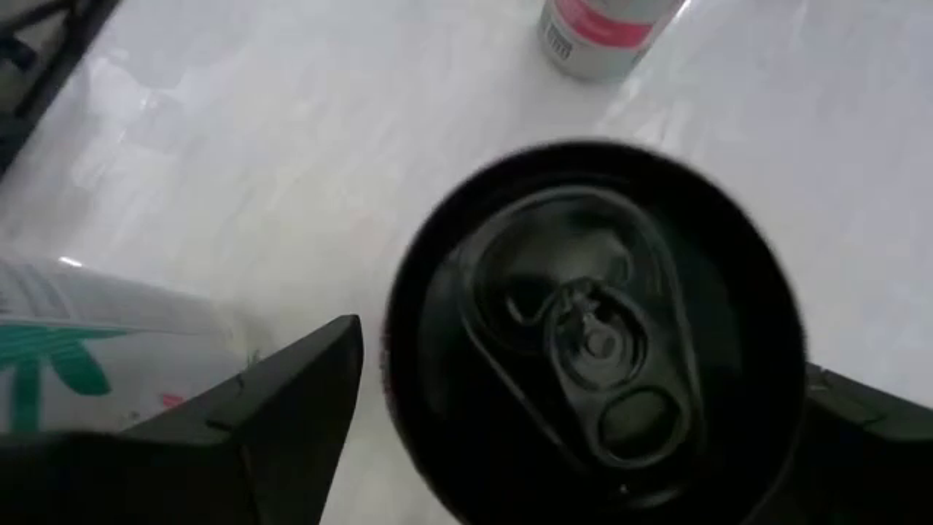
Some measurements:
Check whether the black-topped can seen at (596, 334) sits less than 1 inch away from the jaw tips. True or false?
false
